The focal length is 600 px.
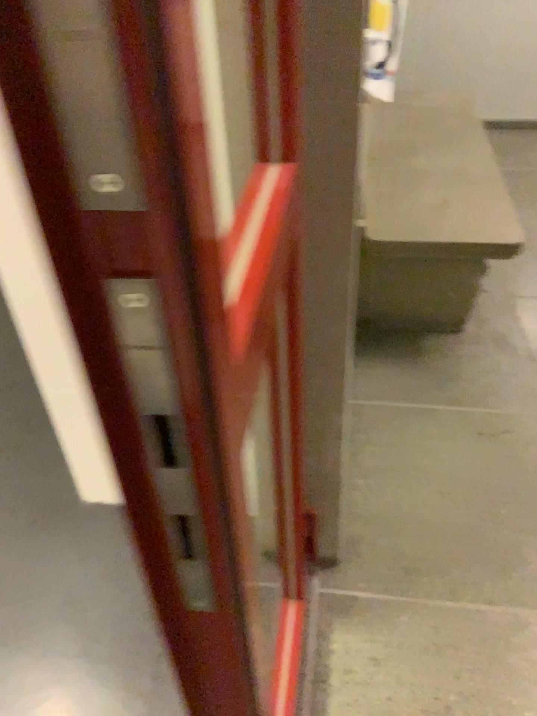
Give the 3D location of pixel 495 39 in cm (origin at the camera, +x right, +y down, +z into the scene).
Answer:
(141, -193, 373)

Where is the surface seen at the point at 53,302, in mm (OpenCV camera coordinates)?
(-462, -104, 1297)

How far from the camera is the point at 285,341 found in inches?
41.2

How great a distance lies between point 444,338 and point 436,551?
934mm

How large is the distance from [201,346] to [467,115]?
2945mm

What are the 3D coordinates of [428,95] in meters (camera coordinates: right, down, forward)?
(0.85, -1.35, 3.19)

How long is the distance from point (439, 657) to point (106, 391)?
4.19 ft

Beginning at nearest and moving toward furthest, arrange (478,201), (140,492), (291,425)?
(140,492)
(291,425)
(478,201)

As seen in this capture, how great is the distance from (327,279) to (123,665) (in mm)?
985

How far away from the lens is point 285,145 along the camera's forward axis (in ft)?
2.44

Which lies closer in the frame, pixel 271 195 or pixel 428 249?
pixel 271 195

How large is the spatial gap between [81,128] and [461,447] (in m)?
1.74

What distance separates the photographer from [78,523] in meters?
1.67

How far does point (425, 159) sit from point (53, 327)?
5.77 feet

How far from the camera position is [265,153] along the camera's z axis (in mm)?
731

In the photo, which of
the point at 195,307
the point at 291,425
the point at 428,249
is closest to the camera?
the point at 195,307

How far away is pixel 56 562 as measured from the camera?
1.57 meters

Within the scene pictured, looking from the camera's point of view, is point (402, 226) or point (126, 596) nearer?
point (126, 596)

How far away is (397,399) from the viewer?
79.1 inches

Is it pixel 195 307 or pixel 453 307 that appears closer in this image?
pixel 195 307

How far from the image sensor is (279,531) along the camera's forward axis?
121 centimetres

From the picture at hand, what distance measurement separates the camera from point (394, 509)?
1653mm

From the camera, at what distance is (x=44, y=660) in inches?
53.9
